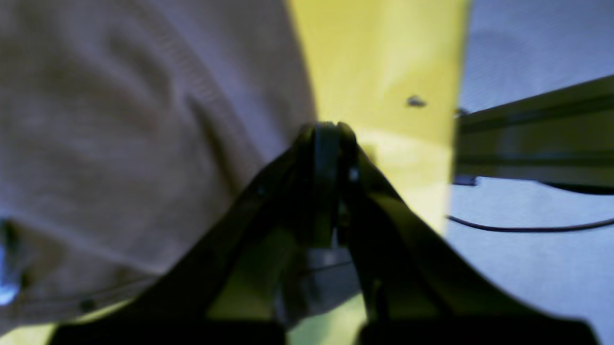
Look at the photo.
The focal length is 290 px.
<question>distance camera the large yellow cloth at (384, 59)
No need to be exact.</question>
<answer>Estimated at 15 cm.</answer>
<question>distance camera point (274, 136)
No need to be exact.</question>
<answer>Estimated at 15 cm.</answer>
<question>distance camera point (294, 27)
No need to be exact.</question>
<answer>Estimated at 15 cm.</answer>
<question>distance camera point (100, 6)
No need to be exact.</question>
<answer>Estimated at 15 cm.</answer>
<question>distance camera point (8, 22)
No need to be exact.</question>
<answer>Estimated at 14 cm.</answer>
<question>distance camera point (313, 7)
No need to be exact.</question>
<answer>Estimated at 15 cm.</answer>
